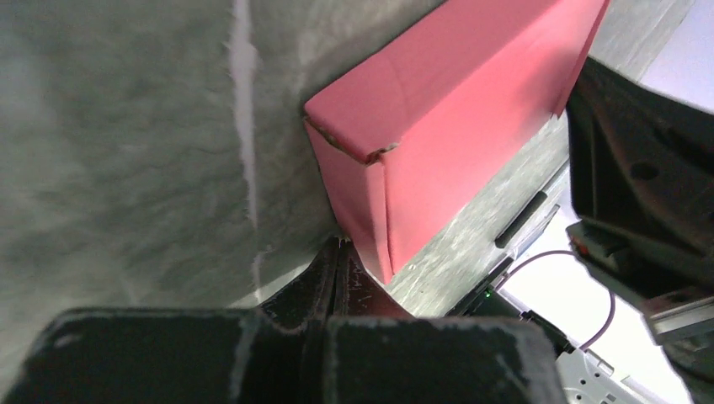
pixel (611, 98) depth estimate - 15.4 centimeters.
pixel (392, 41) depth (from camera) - 10.4 centimeters.
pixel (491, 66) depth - 9.8 centimeters.
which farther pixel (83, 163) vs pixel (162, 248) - Pixel (162, 248).
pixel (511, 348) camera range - 3.2 centimeters.
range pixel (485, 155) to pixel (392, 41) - 5.9 centimeters.
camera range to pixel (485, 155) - 13.9 centimeters.
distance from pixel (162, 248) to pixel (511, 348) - 8.5 centimeters.
